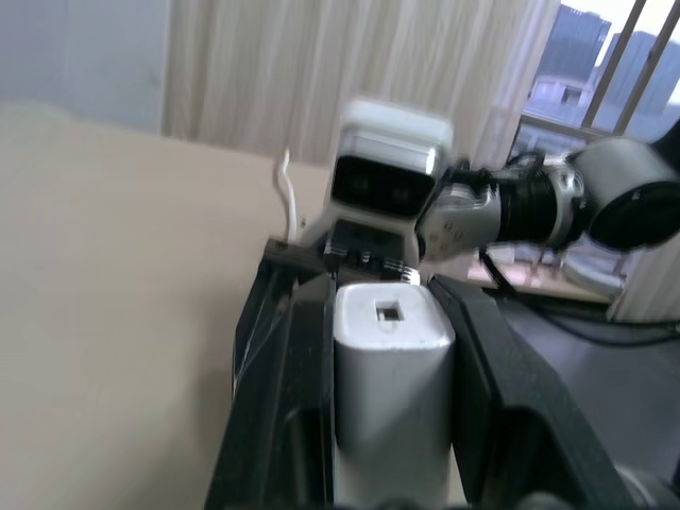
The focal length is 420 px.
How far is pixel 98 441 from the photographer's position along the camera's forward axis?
0.155 m

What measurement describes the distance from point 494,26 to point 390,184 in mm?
1409

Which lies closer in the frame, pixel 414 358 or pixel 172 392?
pixel 414 358

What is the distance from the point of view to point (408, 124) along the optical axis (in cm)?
16.7

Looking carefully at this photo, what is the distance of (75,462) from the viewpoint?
145 mm

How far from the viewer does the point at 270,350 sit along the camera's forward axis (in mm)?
71

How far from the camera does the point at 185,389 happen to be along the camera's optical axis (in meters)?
0.189

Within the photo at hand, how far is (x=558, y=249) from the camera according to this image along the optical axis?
31.0 cm

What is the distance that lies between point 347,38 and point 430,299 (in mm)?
1375

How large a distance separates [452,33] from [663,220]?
4.008 feet

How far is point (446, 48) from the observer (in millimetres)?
1316

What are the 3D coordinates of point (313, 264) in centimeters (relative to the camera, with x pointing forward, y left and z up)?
(19.0, 1.2, -0.4)

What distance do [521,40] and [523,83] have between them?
13.1 cm

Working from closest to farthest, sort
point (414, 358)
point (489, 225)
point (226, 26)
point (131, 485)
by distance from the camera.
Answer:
point (414, 358), point (131, 485), point (489, 225), point (226, 26)

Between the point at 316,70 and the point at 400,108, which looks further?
the point at 316,70

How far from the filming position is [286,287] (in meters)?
0.184

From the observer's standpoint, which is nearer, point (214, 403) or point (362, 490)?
point (362, 490)

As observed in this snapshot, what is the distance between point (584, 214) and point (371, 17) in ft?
3.952

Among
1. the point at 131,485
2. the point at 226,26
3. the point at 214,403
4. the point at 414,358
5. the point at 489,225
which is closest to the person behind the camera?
the point at 414,358

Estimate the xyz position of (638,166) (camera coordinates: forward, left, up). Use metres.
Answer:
(0.283, -0.203, 0.061)

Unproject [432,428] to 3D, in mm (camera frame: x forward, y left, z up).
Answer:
(76, -17, -32)

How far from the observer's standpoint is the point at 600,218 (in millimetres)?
286

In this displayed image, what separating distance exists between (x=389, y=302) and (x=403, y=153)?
92mm
